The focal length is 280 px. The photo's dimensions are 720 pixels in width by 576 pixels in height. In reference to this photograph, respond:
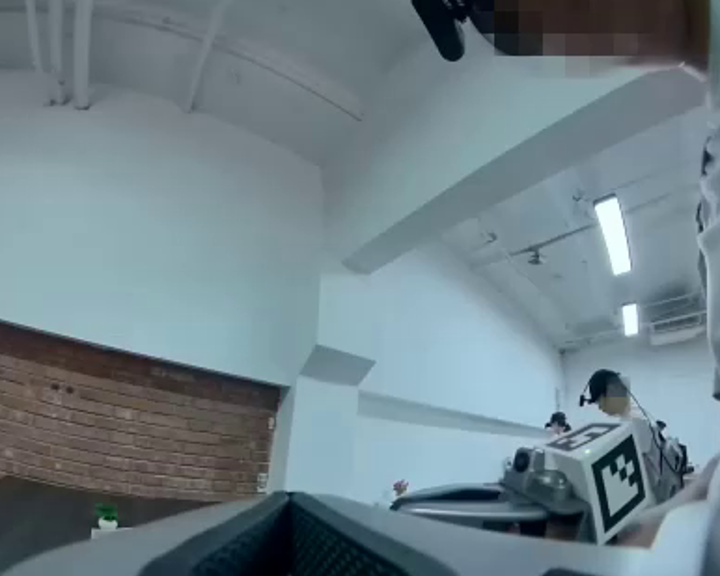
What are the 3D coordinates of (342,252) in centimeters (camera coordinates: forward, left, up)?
(167.0, 9.9, 20.6)

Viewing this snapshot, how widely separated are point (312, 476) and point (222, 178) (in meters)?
1.805

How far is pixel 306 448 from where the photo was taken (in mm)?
1252

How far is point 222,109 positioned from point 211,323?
1549mm

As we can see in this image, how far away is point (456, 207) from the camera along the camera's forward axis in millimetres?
1273

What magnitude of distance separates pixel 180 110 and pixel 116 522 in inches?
93.05

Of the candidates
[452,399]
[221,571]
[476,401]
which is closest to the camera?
[221,571]

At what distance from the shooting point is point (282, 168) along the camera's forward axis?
1.948m

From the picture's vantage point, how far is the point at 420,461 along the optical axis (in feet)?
6.485

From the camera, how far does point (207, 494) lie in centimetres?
99.0

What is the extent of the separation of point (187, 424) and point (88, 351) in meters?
0.607

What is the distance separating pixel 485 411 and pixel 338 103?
2853 millimetres

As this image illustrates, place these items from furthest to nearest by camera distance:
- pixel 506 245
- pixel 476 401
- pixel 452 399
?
pixel 506 245, pixel 476 401, pixel 452 399

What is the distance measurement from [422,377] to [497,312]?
1.789 m

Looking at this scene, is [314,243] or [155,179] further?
[314,243]

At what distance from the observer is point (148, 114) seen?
1.425m

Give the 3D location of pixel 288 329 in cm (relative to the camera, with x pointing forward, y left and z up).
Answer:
(149.5, 38.7, -21.9)

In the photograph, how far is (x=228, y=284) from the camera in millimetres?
1358

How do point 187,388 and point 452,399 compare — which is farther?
point 452,399

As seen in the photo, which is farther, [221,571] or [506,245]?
[506,245]

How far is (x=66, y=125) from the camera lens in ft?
3.427

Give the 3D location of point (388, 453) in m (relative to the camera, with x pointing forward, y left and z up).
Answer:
(1.800, -0.254, -1.147)

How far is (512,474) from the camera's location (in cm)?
21.0
